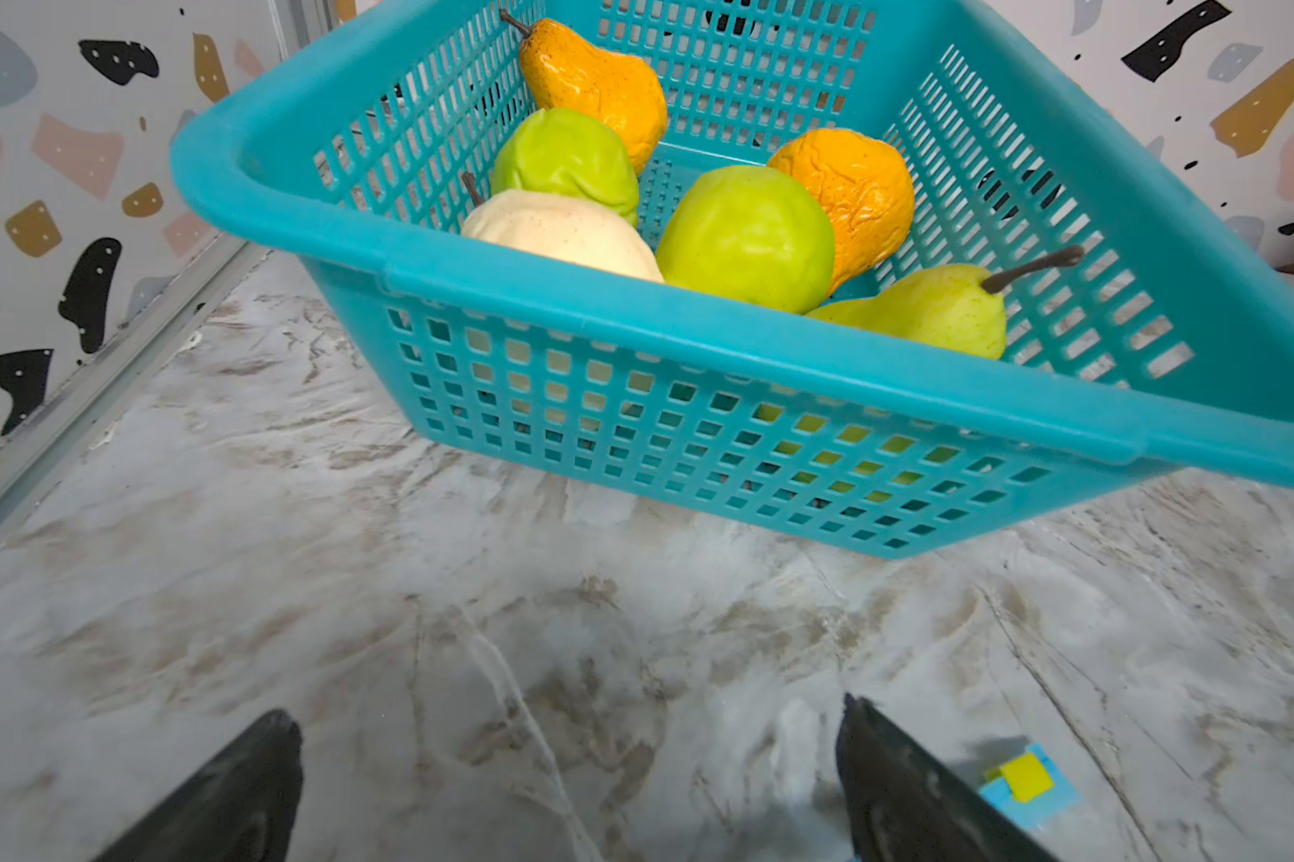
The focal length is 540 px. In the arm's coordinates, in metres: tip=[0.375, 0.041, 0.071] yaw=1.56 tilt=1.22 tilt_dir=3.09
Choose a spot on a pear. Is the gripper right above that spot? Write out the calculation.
Pear: at (941, 310)
Going straight down, the gripper lands at: (543, 803)
Offset right in the image ≈ 0.104 m
Offset up in the image ≈ 0.097 m
Image right, in the arm's axes = (cos(yaw), sin(yaw)) = (cos(1.56), sin(1.56)) = (0.011, 1.000)
Image up, in the arm's axes = (-sin(yaw), cos(yaw)) = (-1.000, 0.011)
Move = offset right * image right + offset up * image up = 0.104 * (0.011, 1.000) + 0.097 * (-1.000, 0.011) = (-0.096, 0.105) m
New position = tip + move = (0.375, 0.041) + (-0.096, 0.105) = (0.279, 0.146) m
Distance to move = sqrt((-0.096)^2 + 0.105^2) = 0.142 m
Lined up (within 0.02 m)? 0.142 >= 0.02, so no
